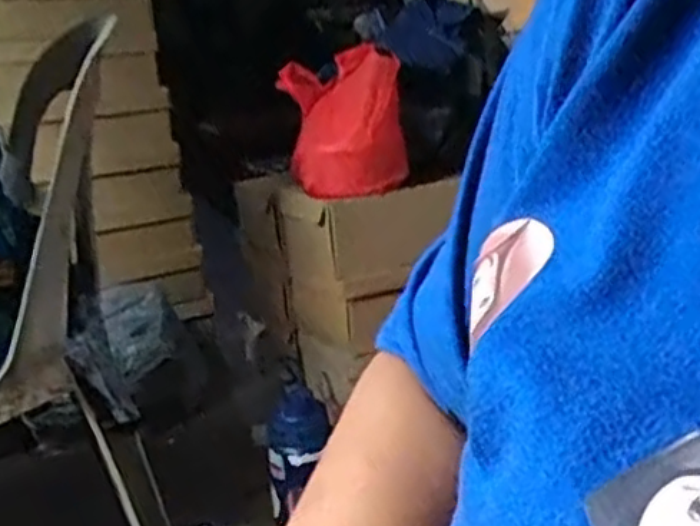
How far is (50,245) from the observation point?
37.89 inches

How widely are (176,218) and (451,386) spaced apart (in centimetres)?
185.2

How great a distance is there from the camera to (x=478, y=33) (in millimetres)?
1268

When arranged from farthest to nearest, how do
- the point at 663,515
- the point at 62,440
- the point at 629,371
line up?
the point at 62,440 > the point at 629,371 > the point at 663,515

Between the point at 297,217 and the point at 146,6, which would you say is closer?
the point at 297,217

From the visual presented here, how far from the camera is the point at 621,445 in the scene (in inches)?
6.59

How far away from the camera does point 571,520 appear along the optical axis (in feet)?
0.532

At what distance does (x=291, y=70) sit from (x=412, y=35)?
175 mm

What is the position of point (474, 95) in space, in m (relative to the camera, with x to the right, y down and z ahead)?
(0.178, -0.240, 1.267)

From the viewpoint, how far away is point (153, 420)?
1.663m

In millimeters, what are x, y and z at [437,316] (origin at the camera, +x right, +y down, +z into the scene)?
(32, 19, 321)

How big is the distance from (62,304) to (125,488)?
0.282 metres

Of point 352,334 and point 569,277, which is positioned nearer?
point 569,277

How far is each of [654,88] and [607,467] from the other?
88 mm

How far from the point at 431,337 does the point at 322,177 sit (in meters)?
0.805

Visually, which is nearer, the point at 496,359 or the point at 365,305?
the point at 496,359

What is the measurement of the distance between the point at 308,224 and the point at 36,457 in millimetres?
656

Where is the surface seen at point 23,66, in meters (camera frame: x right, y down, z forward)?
(-0.632, -0.380, 1.758)

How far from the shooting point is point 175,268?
198.7 centimetres

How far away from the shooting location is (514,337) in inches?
7.78

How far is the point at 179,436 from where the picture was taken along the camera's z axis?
5.638ft

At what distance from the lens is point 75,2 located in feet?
6.443

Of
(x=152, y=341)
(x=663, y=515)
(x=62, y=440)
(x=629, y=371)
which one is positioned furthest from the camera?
(x=152, y=341)
